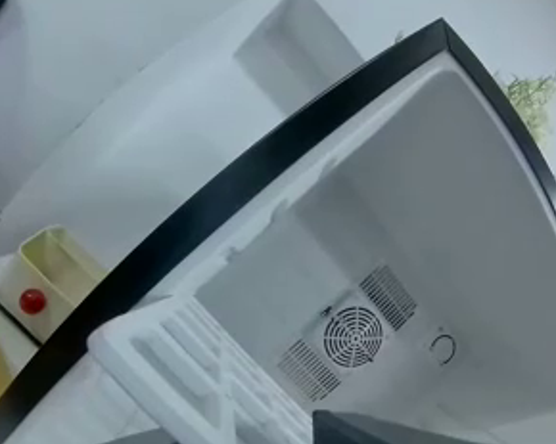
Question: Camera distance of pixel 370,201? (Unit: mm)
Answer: 339

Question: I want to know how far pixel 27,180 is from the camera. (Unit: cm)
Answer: 37.3

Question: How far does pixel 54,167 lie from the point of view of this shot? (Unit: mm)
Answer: 408

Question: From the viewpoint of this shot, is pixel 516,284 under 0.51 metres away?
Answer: yes

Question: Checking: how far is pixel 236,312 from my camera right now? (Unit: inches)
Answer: 12.6

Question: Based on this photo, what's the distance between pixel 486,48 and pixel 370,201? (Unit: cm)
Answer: 71.3

